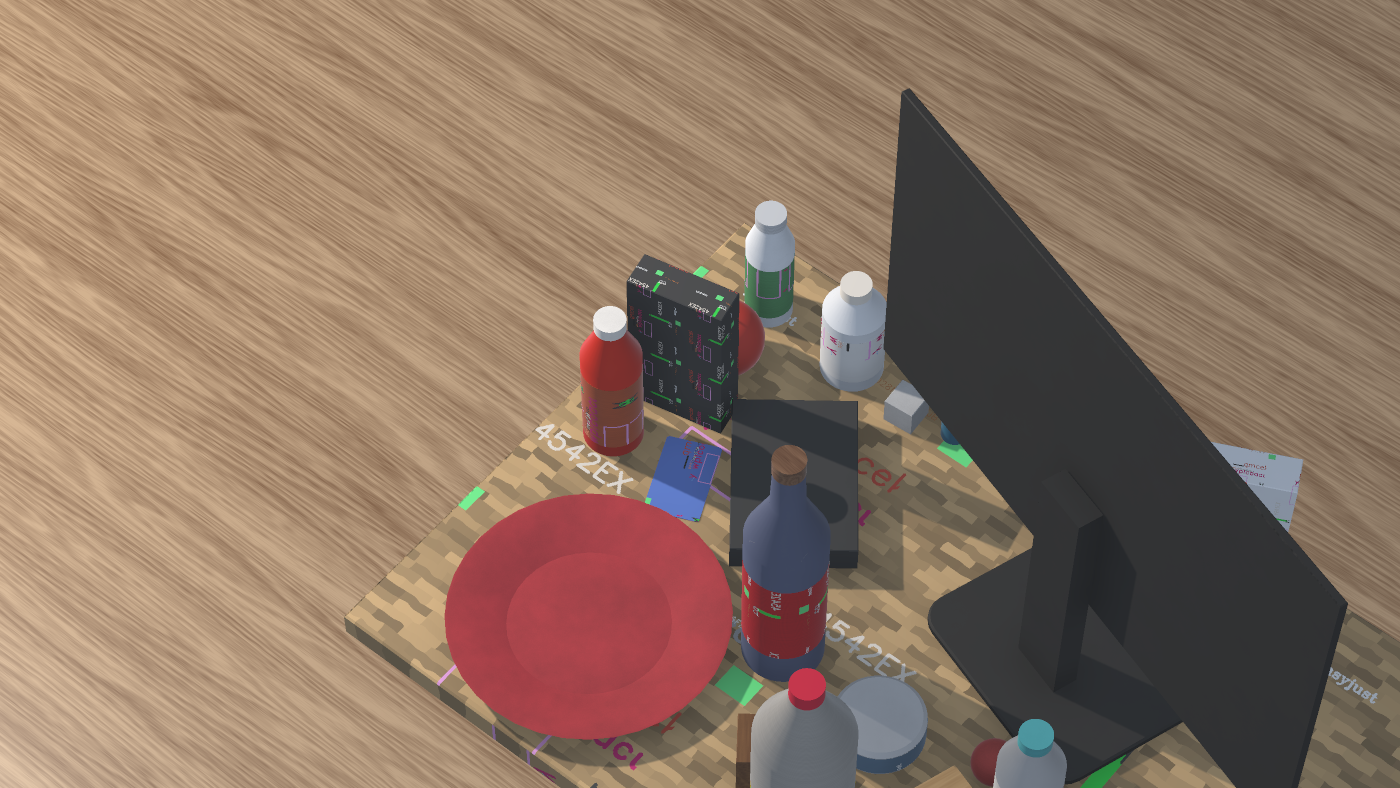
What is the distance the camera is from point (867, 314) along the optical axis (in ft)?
11.17

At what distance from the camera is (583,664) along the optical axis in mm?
3306

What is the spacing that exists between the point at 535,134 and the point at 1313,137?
0.96 metres

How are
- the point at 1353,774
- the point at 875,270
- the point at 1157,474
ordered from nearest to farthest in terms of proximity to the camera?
the point at 1157,474, the point at 1353,774, the point at 875,270

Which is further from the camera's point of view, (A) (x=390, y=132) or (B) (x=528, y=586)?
(A) (x=390, y=132)

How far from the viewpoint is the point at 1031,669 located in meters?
3.30

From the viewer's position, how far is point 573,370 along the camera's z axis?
14.237ft

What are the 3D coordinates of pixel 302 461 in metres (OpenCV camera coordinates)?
(-0.462, 0.078, 4.265)

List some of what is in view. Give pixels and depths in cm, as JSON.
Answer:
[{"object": "bottle", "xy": [804, 737], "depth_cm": 295.9}]

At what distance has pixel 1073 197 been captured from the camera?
448.9 cm

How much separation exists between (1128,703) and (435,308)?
4.495 feet

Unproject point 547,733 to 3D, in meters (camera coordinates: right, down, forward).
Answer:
(-0.135, 0.301, 3.248)

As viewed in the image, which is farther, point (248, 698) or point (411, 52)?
point (411, 52)

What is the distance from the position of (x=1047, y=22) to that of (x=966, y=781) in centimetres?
167.0

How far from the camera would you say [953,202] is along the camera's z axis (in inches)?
120.27

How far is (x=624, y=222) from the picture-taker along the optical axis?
4.47 meters

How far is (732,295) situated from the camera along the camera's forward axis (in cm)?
332.3

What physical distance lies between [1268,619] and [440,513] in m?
1.54
